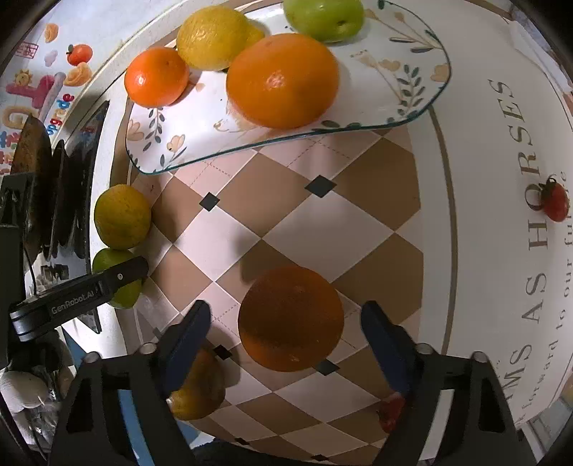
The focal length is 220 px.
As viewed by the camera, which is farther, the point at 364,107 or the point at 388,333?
the point at 364,107

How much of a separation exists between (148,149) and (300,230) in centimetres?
15.7

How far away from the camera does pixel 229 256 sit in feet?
0.508

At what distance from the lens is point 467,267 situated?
0.104m

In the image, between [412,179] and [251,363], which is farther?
[251,363]

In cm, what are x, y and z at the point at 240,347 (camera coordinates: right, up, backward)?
(-3.5, -8.0, -15.5)

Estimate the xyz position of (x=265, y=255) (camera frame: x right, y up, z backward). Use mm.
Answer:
(-13, -7, -146)

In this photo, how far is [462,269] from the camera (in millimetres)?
105

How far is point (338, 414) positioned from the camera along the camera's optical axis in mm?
132

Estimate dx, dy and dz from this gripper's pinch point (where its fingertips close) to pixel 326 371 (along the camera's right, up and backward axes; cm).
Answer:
(2.7, -5.3, -0.6)

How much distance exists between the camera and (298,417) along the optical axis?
14.2cm

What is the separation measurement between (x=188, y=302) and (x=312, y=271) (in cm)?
11.7

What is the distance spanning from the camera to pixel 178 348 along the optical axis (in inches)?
2.81

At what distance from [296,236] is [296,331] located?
65mm

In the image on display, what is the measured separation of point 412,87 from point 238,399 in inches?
10.78

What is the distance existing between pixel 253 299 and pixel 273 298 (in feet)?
0.035

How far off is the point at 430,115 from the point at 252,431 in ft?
1.000

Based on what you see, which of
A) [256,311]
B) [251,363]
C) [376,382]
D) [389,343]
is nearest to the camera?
[389,343]

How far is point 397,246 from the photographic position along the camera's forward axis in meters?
0.119

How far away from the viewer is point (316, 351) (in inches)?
3.58

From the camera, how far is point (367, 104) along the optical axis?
0.110 metres

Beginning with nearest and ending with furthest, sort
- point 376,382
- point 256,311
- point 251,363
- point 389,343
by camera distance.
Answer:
point 389,343 → point 256,311 → point 376,382 → point 251,363

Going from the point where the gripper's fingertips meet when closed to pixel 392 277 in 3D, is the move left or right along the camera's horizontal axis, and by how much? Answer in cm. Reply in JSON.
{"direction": "right", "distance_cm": 6.3}

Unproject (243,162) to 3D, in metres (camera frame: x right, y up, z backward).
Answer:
(-0.030, 0.058, -0.149)

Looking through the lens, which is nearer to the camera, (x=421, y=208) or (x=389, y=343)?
(x=389, y=343)

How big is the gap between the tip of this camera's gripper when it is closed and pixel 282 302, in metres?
0.037

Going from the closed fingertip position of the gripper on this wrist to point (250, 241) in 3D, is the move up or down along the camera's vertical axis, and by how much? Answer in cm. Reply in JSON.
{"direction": "up", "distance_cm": 3.8}
